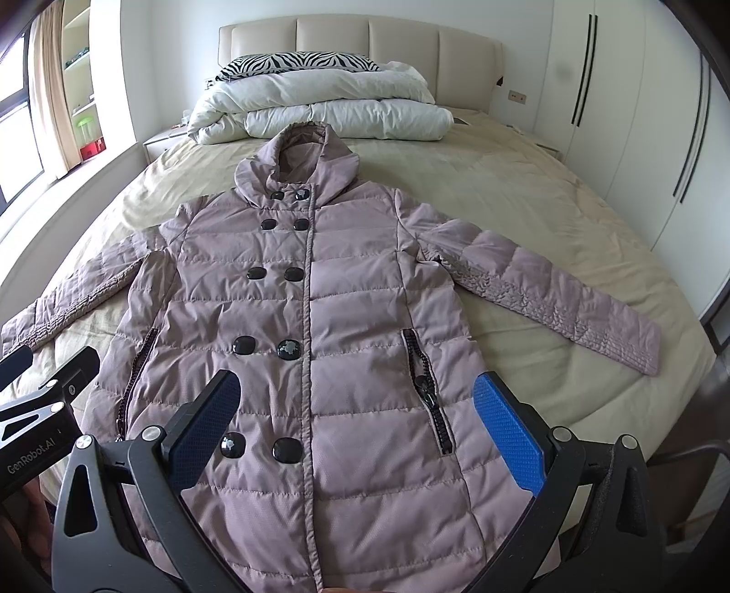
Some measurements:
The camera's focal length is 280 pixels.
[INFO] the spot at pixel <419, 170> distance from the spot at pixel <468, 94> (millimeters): 1420
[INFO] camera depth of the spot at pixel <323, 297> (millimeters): 326
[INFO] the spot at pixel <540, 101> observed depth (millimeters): 1507
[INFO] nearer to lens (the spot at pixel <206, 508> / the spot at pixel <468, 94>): spot at pixel <206, 508>
